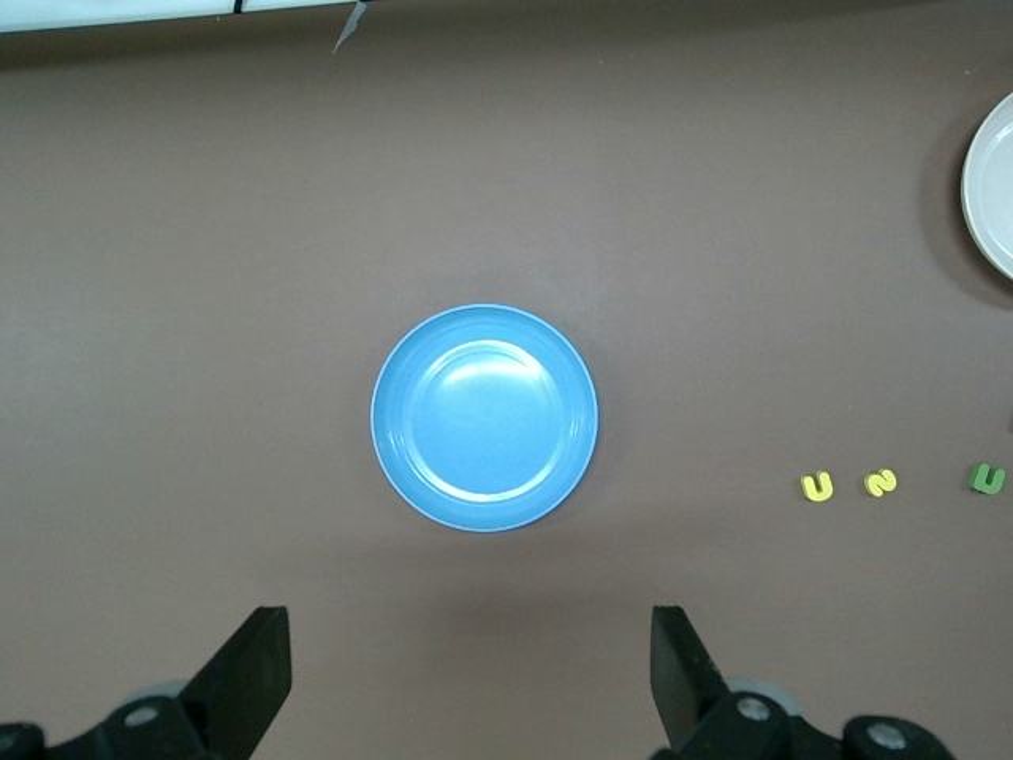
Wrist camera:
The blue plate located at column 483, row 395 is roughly 19.7 cm across.
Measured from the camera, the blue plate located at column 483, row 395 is 55.1 cm away.
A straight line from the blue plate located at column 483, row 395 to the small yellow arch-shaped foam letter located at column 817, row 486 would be 30.9 cm long.
